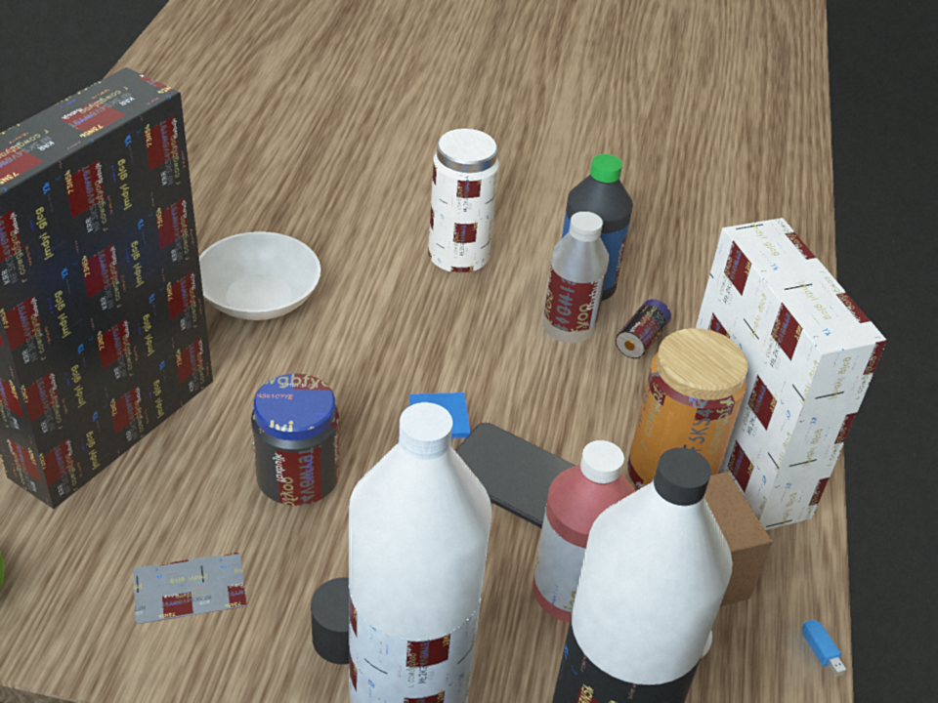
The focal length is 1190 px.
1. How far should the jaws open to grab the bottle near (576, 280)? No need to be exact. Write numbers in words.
Two inches.
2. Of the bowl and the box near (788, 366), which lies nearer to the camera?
The box.
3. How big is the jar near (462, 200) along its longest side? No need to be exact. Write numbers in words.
Six inches.
